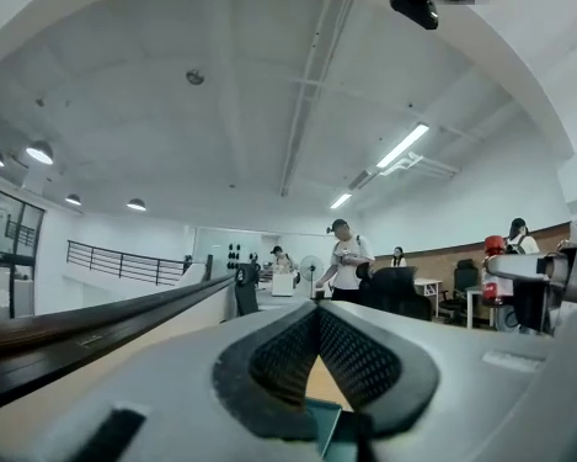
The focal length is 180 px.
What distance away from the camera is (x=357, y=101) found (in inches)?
88.71

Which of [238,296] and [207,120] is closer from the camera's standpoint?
[238,296]

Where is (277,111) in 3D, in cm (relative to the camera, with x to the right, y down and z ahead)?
(-23.1, -201.2, 279.3)

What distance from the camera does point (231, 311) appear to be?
144.9cm

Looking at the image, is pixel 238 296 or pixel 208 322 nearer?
pixel 208 322

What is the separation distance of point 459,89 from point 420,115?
2.363ft

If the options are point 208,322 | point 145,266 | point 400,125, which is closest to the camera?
point 208,322

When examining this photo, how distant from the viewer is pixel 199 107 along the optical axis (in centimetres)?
278.3

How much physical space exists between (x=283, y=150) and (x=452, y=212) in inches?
148.61

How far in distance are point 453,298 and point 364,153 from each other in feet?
11.312

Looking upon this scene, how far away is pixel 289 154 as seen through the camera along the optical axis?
370.7cm

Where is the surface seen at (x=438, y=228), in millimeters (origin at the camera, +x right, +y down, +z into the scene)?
(3098, 6, 3141)

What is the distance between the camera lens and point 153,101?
2.542 metres

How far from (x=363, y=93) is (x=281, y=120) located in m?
1.522

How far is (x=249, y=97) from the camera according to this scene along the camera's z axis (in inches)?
100.88

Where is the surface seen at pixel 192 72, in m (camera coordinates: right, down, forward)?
(-1.040, -1.579, 1.435)

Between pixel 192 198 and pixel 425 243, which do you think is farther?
pixel 192 198

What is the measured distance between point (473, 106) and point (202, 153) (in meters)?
5.582

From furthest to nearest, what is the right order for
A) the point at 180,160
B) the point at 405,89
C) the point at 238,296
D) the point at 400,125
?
the point at 180,160 → the point at 400,125 → the point at 405,89 → the point at 238,296

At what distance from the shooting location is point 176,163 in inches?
183.42

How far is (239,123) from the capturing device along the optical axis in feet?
10.385

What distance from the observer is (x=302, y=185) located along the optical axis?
5.457m

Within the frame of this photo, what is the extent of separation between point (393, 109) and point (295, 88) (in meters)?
1.539
